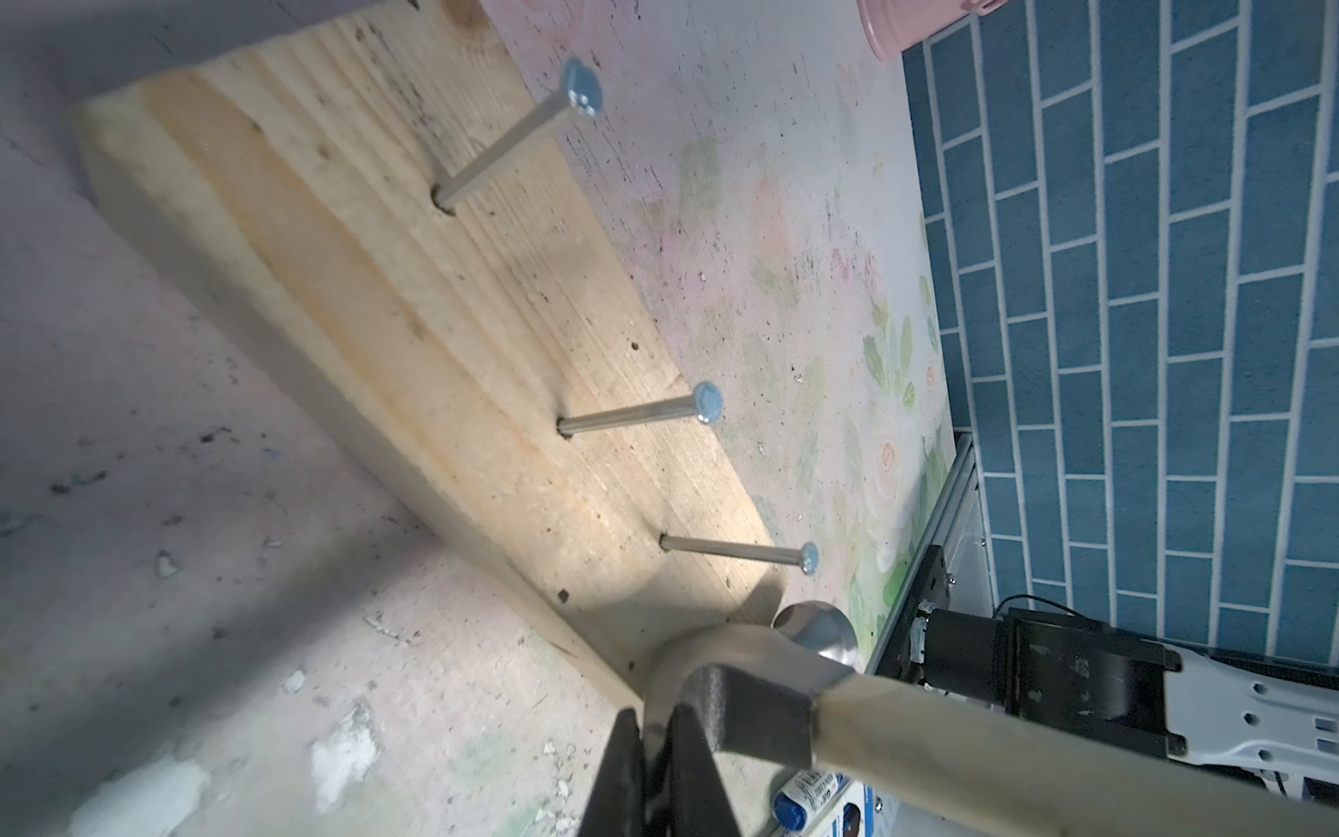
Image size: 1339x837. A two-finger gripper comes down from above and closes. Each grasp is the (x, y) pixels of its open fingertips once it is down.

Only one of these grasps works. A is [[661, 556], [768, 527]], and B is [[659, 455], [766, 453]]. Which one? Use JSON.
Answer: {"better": "A", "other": "misses"}

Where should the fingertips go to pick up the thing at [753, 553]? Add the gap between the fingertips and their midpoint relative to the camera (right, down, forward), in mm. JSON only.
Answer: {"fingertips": [[716, 497], [719, 594]], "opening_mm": 27, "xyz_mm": [19, 28, 140]}

